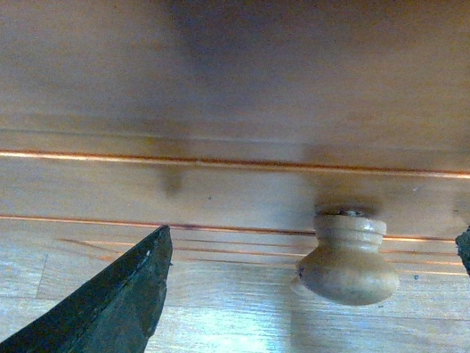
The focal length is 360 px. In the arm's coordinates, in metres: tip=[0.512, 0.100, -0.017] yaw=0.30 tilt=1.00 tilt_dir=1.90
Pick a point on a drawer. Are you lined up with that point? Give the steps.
Drawer: pixel (263, 69)
Where the gripper would land, going straight down: (309, 233)
Gap right in the picture ≈ -0.008 m
Gap up in the picture ≈ 0.001 m
Picture right, in the arm's axes = (cos(yaw), sin(yaw)) = (cos(0.30), sin(0.30)) = (0.955, 0.296)
Picture up, in the arm's axes = (-sin(yaw), cos(yaw)) = (-0.296, 0.955)
Move = gap right · picture right + gap up · picture up = -0.008 · (0.955, 0.296) + 0.001 · (-0.296, 0.955) = (-0.008, -0.001) m
Target = tip + move = (0.512, 0.100) + (-0.008, -0.001) = (0.504, 0.099) m
Length of the move = √((-0.008)² + (-0.001)²) = 0.008 m
Lined up (within 0.02 m)? 0.008 < 0.02, so yes
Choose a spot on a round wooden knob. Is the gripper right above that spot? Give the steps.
Round wooden knob: pixel (348, 258)
Where the gripper would land, going straight down: (309, 233)
Gap right in the picture ≈ 0.007 m
Gap up in the picture ≈ -0.010 m
Picture right, in the arm's axes = (cos(yaw), sin(yaw)) = (cos(0.30), sin(0.30)) = (0.955, 0.296)
Picture up, in the arm's axes = (-sin(yaw), cos(yaw)) = (-0.296, 0.955)
Move = gap right · picture right + gap up · picture up = 0.007 · (0.955, 0.296) + (-0.010) · (-0.296, 0.955) = (0.010, -0.007) m
Target = tip + move = (0.512, 0.100) + (0.010, -0.007) = (0.522, 0.093) m
Length of the move = √(0.010² + (-0.007)²) = 0.012 m
Lined up (within 0.02 m)? 0.012 < 0.02, so yes
